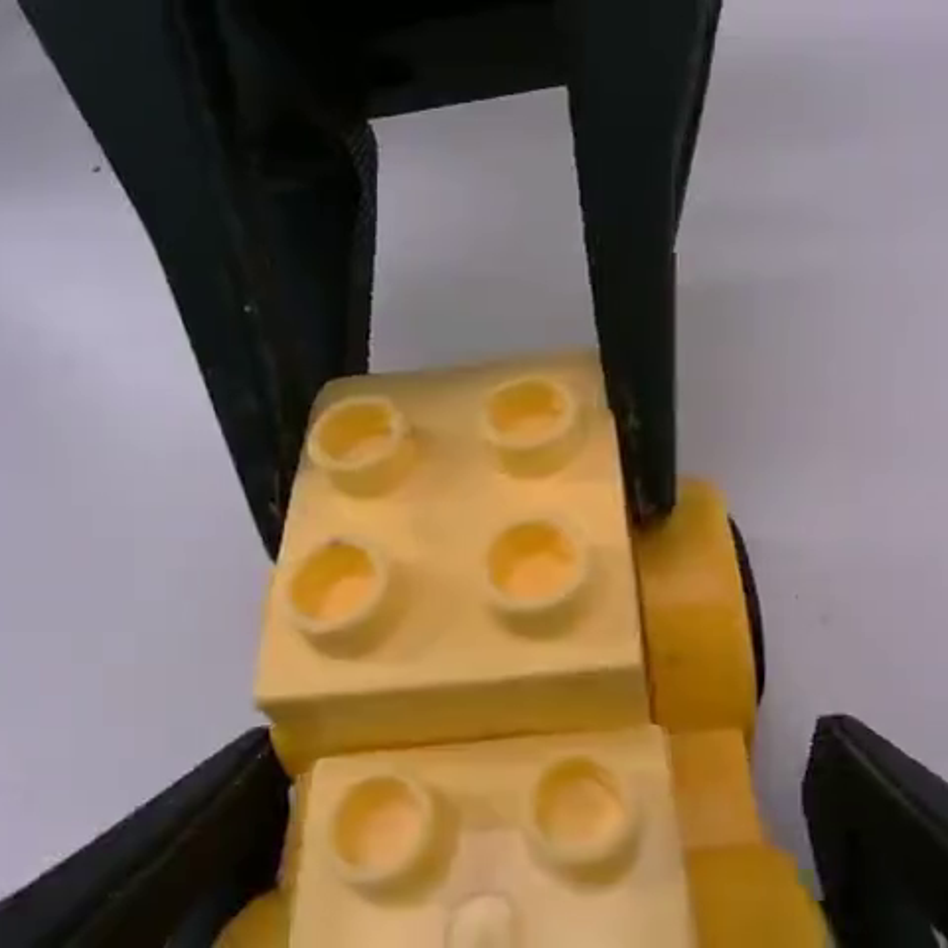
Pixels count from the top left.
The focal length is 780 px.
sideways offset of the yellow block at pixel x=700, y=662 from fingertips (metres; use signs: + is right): 0.015
